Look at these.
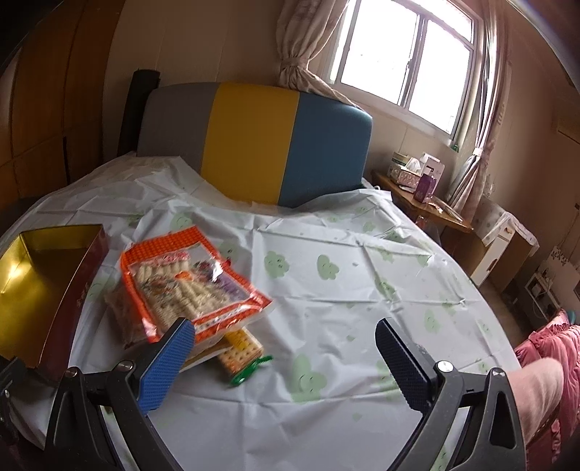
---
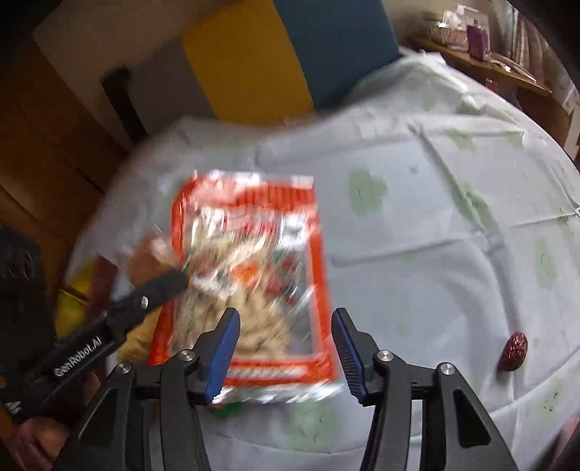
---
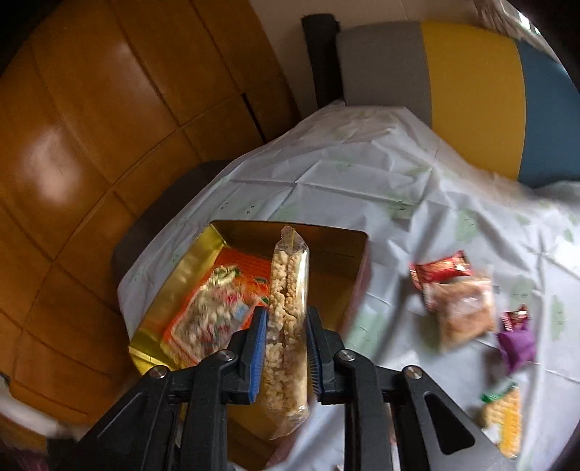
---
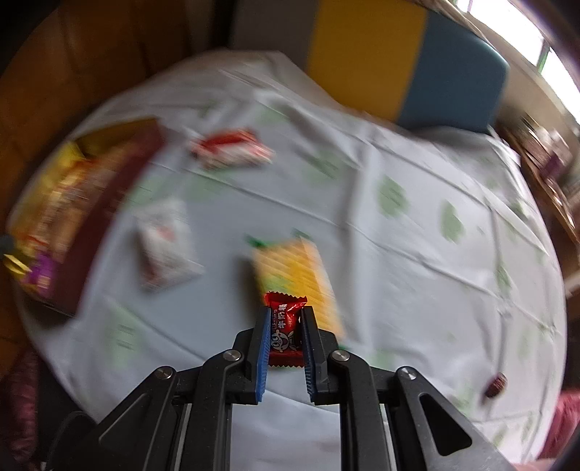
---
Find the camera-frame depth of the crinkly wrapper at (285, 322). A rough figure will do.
11 cm

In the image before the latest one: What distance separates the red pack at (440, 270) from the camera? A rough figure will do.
21 cm

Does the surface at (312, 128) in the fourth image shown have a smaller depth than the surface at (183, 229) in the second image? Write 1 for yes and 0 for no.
0

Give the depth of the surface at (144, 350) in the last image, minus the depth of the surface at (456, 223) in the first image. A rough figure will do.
-74 cm

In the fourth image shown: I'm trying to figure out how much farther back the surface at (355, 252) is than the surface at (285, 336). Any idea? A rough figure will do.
10 cm

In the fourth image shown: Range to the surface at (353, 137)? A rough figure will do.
29 cm

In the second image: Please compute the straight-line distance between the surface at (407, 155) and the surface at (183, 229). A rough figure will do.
26 cm

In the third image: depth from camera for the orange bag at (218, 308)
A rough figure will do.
29 cm

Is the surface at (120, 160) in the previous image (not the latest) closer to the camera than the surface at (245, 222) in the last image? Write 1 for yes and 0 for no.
0

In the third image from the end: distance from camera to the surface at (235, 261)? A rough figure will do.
16 cm

